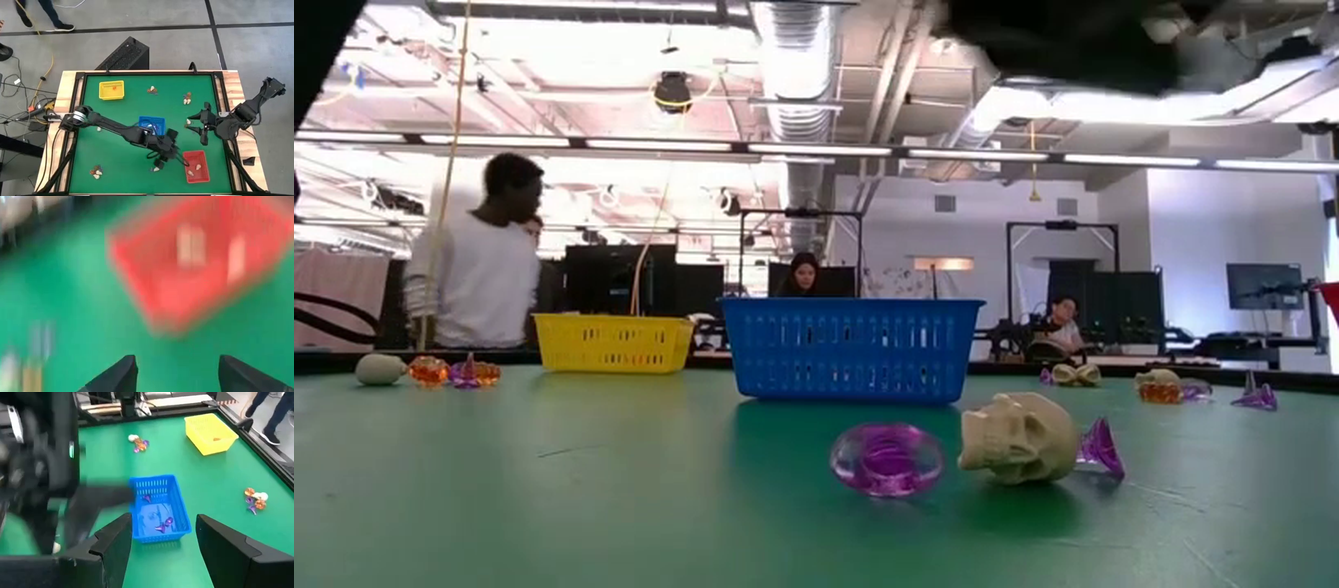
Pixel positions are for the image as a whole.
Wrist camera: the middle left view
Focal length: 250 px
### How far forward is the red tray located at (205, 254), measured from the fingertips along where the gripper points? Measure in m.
Approximately 0.177 m

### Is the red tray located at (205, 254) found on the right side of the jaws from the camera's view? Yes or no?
Yes

